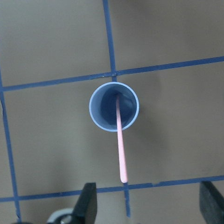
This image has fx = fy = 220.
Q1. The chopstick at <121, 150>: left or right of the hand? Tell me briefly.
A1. Left, judging by the image.

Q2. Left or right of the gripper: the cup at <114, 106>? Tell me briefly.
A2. left

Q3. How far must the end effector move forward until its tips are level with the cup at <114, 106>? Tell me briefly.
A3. Around 28.7 cm forward.

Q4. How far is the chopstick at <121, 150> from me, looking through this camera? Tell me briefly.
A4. 34.1 cm.

